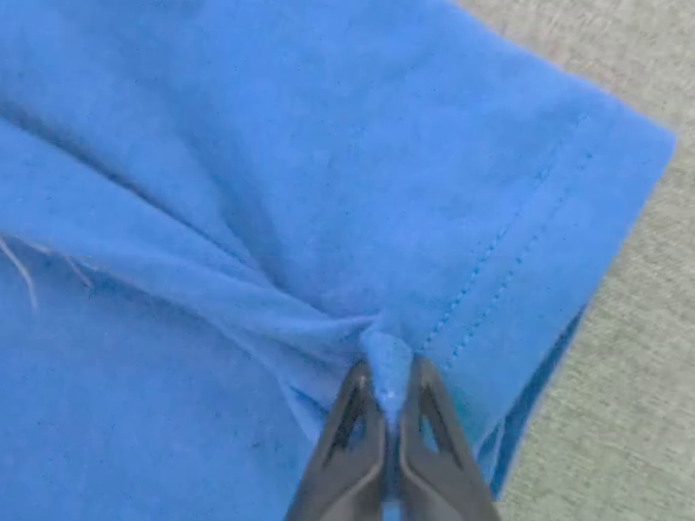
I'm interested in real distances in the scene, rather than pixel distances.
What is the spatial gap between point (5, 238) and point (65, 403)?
3.6 cm

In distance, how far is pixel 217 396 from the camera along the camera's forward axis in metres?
0.12

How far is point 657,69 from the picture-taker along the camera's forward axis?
0.13m

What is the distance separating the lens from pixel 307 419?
11.4cm

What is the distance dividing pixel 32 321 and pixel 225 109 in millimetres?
58

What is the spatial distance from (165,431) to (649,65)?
127 mm

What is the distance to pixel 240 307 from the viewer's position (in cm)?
11.6

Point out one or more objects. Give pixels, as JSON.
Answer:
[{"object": "hem", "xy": [542, 220]}]

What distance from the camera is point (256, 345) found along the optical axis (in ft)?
0.38

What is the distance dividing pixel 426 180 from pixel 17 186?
0.269 ft

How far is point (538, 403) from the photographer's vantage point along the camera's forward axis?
4.60 inches

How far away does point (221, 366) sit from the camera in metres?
0.12

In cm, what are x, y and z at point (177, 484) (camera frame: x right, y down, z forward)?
(-3.4, 4.5, 11.5)

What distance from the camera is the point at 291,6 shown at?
0.13 meters

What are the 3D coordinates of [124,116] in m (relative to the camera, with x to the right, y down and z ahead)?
(-0.046, -0.029, 0.130)
